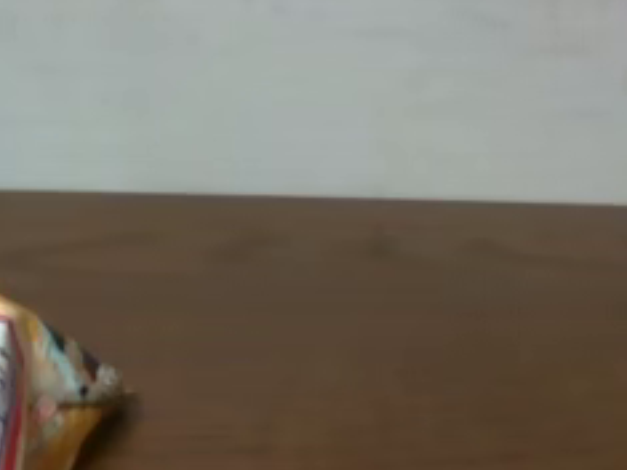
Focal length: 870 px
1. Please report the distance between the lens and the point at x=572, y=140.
60.4cm.
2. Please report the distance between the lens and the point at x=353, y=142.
59.7cm.
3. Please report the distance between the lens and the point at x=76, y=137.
58.5cm.
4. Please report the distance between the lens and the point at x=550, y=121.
59.7cm.
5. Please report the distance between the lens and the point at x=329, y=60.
57.2cm.
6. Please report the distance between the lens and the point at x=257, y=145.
59.4cm.
